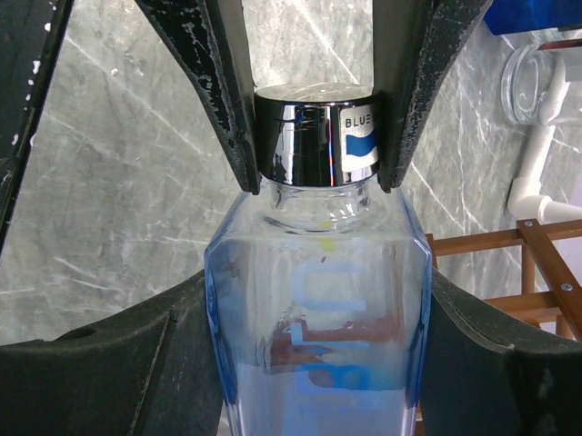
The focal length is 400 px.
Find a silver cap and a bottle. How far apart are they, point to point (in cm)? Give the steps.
Silver cap: at (316, 118), depth: about 9.2 cm
Bottle: at (318, 256), depth: about 9.9 cm
Offset in the image plane: about 3.3 cm
Depth offset = 9.9 - 9.2 = 0.7 cm
Distance = sqrt(offset in the image plane^2 + depth offset^2) = sqrt(3.3^2 + 0.7^2) = 3.4 cm
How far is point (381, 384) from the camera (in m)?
0.110
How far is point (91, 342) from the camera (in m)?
0.069
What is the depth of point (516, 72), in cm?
45.3
